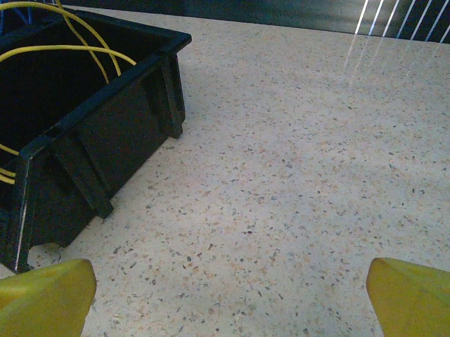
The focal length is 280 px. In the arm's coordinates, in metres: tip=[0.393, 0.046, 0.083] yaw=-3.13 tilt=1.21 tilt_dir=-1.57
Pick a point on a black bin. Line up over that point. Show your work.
Black bin: at (81, 133)
Where the gripper would land: (227, 328)
Offset right in the picture ≈ -0.078 m
Offset up in the picture ≈ 0.078 m
Picture right, in the arm's axes = (cos(yaw), sin(yaw)) = (cos(-3.13), sin(-3.13)) = (-1.000, -0.012)
Picture up, in the arm's axes = (-sin(yaw), cos(yaw)) = (0.012, -1.000)
Move = offset right × picture right + offset up × picture up = -0.078 × (-1.000, -0.012) + 0.078 × (0.012, -1.000) = (0.079, -0.077) m
Target = tip + move = (0.393, 0.046) + (0.079, -0.077) = (0.472, -0.031) m
Distance to move = √(0.079² + (-0.077)²) = 0.110 m
Lined up before moving (within 0.02 m)? 0.110 ≥ 0.02, so no
